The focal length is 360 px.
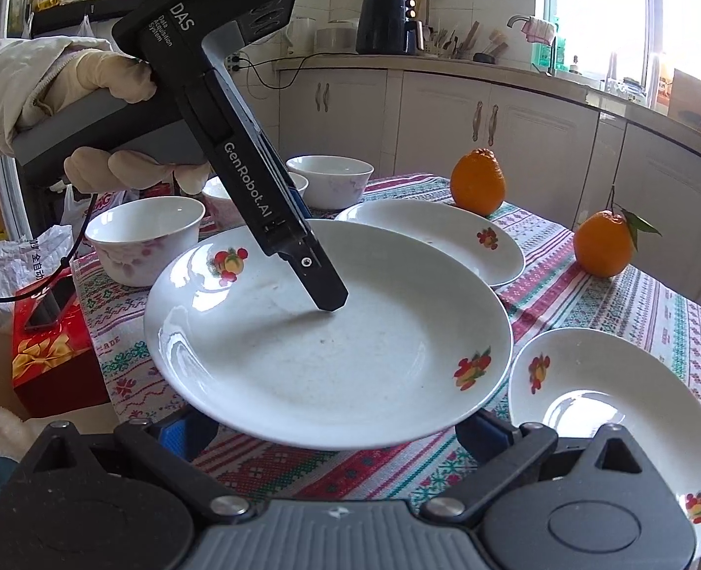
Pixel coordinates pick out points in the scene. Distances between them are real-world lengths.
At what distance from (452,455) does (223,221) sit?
0.942ft

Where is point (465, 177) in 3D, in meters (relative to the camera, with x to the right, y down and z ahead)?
(0.157, -0.148, 0.471)

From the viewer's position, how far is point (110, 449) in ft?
0.237

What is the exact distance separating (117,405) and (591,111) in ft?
3.890

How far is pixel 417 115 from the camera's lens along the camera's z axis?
126.3 cm

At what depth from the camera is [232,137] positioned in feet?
0.438

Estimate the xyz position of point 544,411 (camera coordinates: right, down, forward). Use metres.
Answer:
(0.121, 0.075, 0.195)

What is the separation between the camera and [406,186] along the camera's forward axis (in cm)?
56.7

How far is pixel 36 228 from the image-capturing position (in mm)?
983

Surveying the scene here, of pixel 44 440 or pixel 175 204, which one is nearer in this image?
pixel 44 440

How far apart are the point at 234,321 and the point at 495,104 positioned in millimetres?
1175

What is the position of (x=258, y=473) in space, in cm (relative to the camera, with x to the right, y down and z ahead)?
(-4.3, 8.8, 15.3)

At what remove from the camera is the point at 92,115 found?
148mm

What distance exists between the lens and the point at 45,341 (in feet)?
1.279

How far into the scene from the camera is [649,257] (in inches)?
31.38

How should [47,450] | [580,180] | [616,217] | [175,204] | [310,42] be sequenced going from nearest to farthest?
1. [47,450]
2. [175,204]
3. [616,217]
4. [580,180]
5. [310,42]

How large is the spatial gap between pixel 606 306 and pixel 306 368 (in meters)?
0.337

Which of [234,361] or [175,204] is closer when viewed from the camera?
[234,361]

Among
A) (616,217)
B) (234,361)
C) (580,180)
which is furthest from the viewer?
(580,180)

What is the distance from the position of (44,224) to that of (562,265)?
5.135ft

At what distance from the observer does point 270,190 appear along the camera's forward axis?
143 millimetres

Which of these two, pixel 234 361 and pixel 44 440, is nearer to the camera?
pixel 44 440
